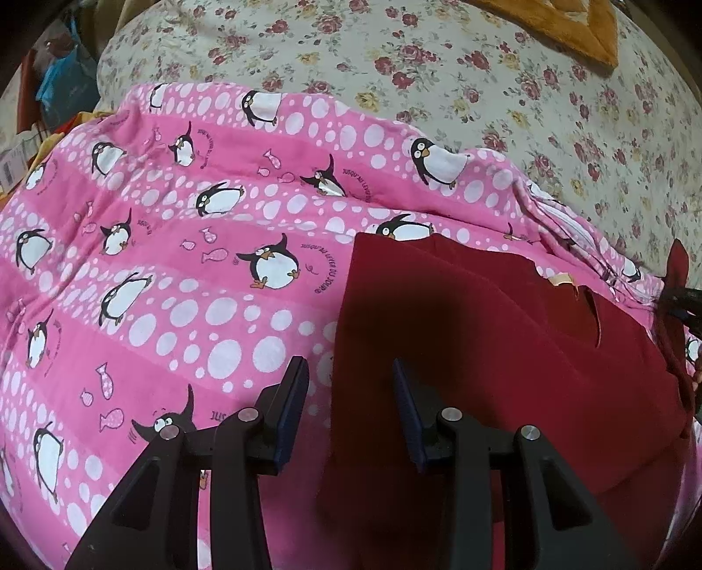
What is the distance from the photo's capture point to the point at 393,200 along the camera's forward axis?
0.799 ft

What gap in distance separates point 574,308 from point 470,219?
0.134m

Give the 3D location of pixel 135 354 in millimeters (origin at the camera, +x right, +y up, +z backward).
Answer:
(-129, -36, -121)

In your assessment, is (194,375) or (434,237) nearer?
(194,375)

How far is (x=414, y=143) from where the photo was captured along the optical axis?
208mm

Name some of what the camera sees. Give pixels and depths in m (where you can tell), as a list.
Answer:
- pink penguin blanket [175,262]: 0.172 m
- dark red garment [482,350]
- orange cushion [557,22]
- floral bedsheet [482,88]: 0.206 m

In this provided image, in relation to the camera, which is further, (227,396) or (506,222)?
(506,222)

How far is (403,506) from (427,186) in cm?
23.8

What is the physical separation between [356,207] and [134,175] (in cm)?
26.2

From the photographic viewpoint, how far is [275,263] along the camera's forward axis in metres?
0.187

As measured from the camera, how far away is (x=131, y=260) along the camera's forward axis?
0.177 meters

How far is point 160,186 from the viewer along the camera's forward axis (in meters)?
0.230

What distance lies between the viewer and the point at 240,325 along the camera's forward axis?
0.148m

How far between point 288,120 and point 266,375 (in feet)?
0.781

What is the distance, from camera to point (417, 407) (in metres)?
0.079

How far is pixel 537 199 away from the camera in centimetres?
21.7

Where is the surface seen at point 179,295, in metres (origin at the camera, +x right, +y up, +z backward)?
(-0.114, -0.001, -0.153)

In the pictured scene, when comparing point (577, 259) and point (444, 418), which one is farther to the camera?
point (577, 259)
